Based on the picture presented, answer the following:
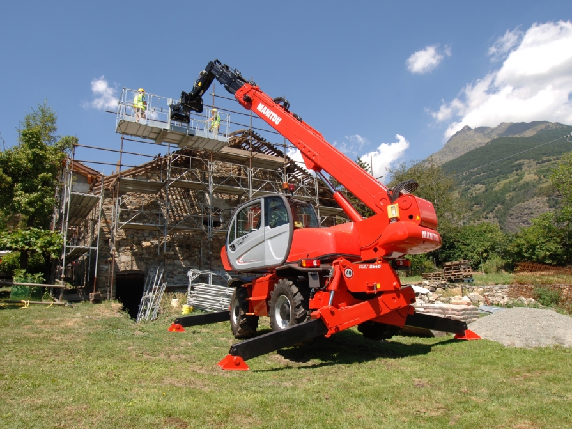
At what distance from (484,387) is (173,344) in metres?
5.35

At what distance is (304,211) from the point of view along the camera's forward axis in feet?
25.0

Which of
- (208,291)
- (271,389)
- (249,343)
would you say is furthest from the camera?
(208,291)

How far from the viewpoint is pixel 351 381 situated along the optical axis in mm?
5172

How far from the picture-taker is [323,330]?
581 cm

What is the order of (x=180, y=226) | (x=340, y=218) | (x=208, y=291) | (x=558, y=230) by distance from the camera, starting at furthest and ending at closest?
(x=558, y=230) → (x=340, y=218) → (x=180, y=226) → (x=208, y=291)

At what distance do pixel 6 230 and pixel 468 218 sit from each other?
7952 centimetres

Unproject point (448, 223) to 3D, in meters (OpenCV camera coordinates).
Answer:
(12.38, 0.68, 30.58)

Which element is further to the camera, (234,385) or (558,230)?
(558,230)

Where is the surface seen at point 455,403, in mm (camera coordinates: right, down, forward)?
(1777, 1986, 4224)

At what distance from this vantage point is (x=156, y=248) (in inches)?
646

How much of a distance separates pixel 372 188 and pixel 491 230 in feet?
96.0

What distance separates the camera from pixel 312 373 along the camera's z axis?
18.7 ft

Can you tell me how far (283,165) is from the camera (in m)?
19.4

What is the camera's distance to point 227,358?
568cm

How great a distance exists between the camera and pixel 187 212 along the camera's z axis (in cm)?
1727

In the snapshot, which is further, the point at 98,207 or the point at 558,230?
the point at 558,230

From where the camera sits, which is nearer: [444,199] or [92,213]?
[92,213]

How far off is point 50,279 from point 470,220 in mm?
77822

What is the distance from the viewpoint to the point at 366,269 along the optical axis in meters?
6.12

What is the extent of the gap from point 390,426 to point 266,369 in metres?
2.60

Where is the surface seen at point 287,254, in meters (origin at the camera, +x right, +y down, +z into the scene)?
(0.03, 0.70, 6.91)

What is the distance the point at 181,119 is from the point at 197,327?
6270 millimetres
